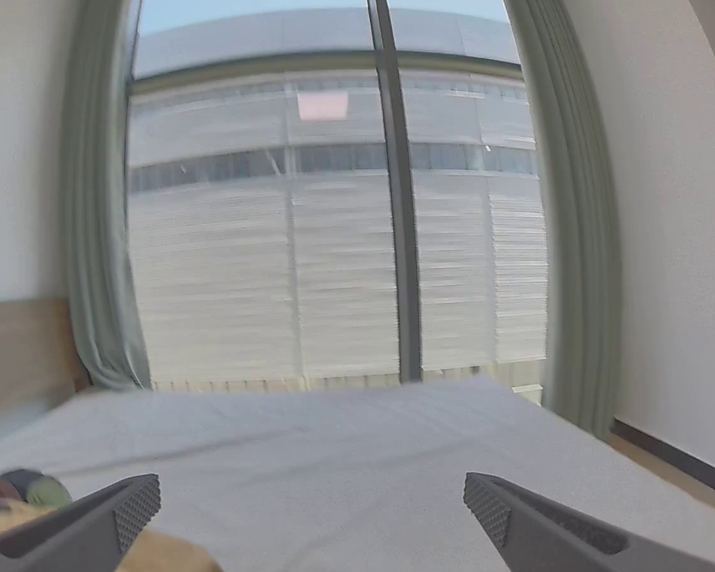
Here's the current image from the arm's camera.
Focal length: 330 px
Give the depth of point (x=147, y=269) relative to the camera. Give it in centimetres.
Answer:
146.0 cm, roughly.
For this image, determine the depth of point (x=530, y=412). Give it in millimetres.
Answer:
Maybe 1004 mm.
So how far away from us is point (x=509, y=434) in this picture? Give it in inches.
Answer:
Roughly 34.5 in.
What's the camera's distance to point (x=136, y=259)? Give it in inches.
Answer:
57.1 in.
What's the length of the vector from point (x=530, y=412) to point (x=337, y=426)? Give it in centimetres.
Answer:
64.7 cm
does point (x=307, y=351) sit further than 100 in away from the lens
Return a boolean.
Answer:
False
